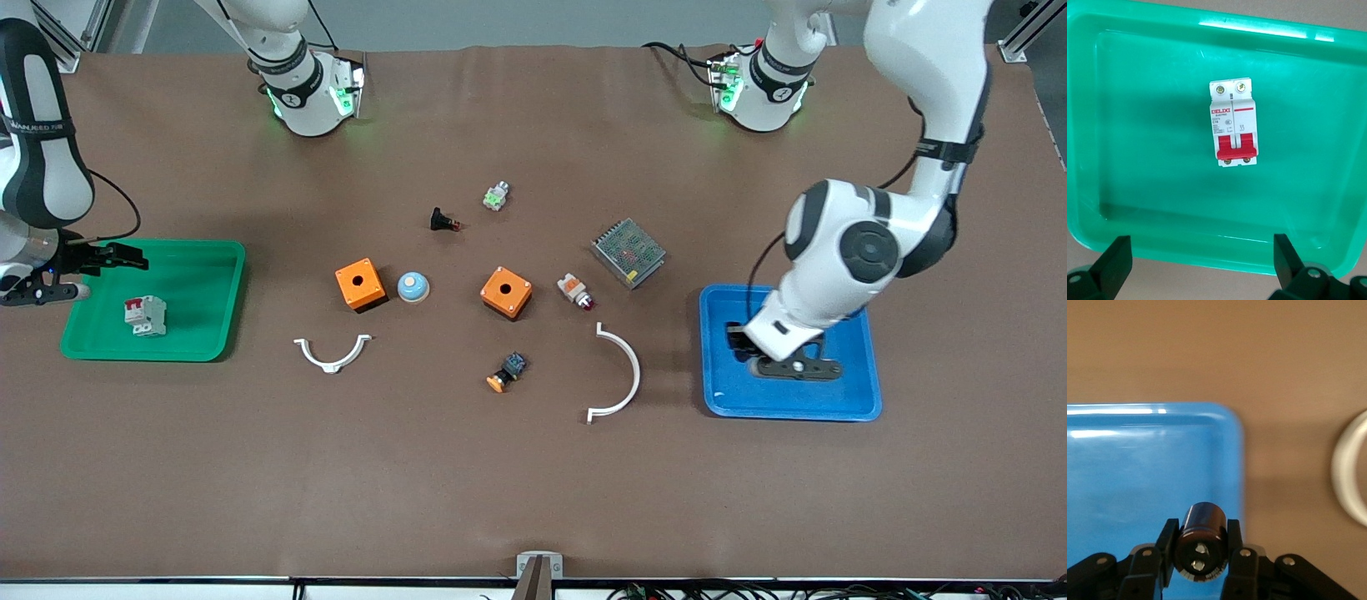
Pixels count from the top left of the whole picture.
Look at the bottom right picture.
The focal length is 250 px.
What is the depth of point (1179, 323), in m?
0.286
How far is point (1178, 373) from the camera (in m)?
0.291
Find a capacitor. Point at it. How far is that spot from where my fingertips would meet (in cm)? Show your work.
Where the fingertips would meet: pixel (1202, 542), depth ≈ 16.4 cm
Capacitor: pixel (1201, 539), depth ≈ 12.5 cm
Ahead = object depth − fingertip depth = 12.5 − 16.4 = -3.9 cm
Right of the fingertips ≈ 0.2 cm
Down from the fingertips ≈ -1.7 cm
Distance = √(ahead² + right² + down²) = √((-3.9)² + 0.2² + (-1.7)²) = 4.3 cm
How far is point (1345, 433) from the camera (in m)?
0.299
